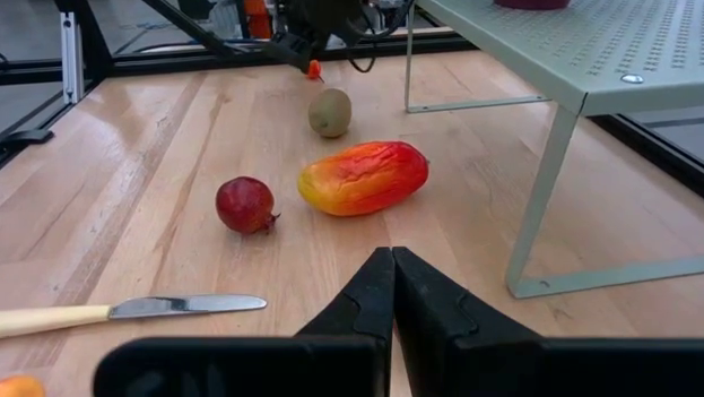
(1) What's the distance between the surface at <218, 123> and the surface at <672, 141> (millimeters)? Answer in JSON.
Solution: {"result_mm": 547}
(2) Give the depth of the surface at <393, 63> relative to the camera. [millimeters] Answer in JSON.
Solution: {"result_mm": 676}
(3) Compute the depth of the surface at <419, 144> in camera coordinates. [millimeters] Answer in JSON.
Solution: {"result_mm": 440}
(4) depth from camera for the surface at <672, 141>
[millimeters] Answer in JSON.
Solution: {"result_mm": 385}
(5) For my depth test, please say which of the surface at <127, 88> and the surface at <12, 347> is the farther object. Answer in JSON.
Solution: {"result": "surface at <127, 88>"}
